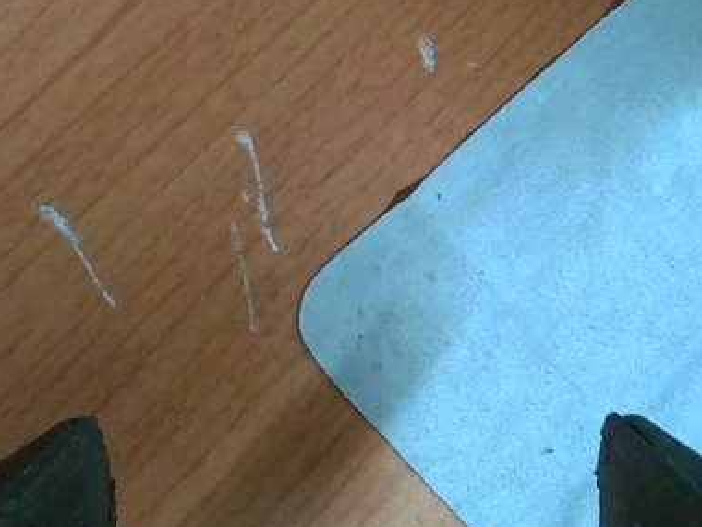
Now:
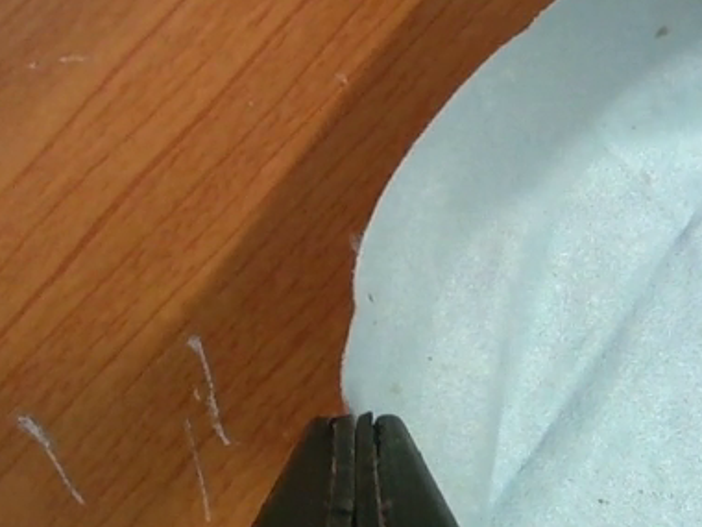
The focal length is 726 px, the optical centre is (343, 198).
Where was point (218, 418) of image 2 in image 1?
[268, 223]
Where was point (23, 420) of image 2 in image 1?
[46, 210]
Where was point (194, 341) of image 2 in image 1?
[244, 136]
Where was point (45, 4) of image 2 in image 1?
out of view
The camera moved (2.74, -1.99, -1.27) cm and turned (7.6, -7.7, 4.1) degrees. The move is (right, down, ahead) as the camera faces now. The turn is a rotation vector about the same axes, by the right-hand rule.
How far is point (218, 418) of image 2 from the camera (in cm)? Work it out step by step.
Same point in image 1: (268, 223)
Lens distortion: small
With the camera's turn undone = (268, 223) rotated by (-7.6, 7.7, -4.1) degrees = (371, 322)
Disparity in x = 371 - 218 = 153 px
Pixels from centre = 371 - 343 = 28 px
Depth = (focal length * move right - pixels from centre * move ahead) / disparity = (726 * 2.74 - 28 * (-1.27)) / 153 = (1989.24 - (-35.56)) / 153 = 2024.8 / 153 = 13.2 cm
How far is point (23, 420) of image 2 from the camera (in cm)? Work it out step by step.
Same point in image 1: (46, 210)
Lens distortion: small
With the camera's turn undone = (46, 210) rotated by (-7.6, 7.7, -4.1) degrees = (157, 322)
Disparity in x = 157 - 23 = 134 px
Pixels from centre = 157 - 343 = -186 px
Depth = (focal length * move right - pixels from centre * move ahead) / disparity = (726 * 2.74 - (-186) * (-1.27)) / 134 = (1989.24 - 236.22) / 134 = 1753.02 / 134 = 13.1 cm
